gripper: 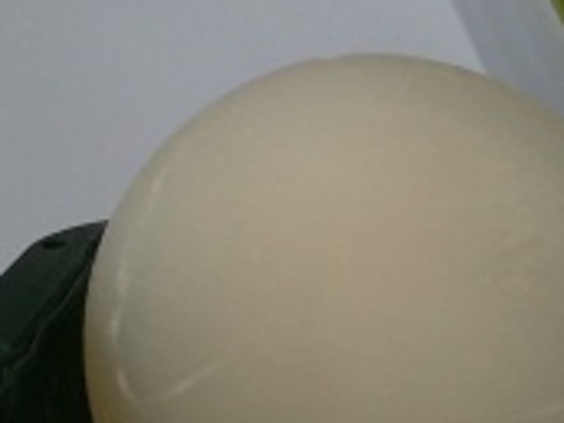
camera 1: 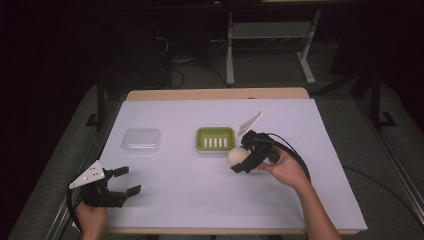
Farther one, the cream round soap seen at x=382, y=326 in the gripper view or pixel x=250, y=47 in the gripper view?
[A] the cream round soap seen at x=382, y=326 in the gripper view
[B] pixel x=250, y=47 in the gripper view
B
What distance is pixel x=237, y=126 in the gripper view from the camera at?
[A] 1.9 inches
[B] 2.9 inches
B
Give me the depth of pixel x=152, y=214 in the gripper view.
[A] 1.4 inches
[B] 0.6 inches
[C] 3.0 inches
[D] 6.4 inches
C
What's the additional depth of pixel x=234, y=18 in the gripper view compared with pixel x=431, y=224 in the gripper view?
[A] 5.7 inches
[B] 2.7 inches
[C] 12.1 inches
A
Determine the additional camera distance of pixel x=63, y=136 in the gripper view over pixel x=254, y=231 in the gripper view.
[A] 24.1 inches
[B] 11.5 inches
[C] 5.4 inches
C
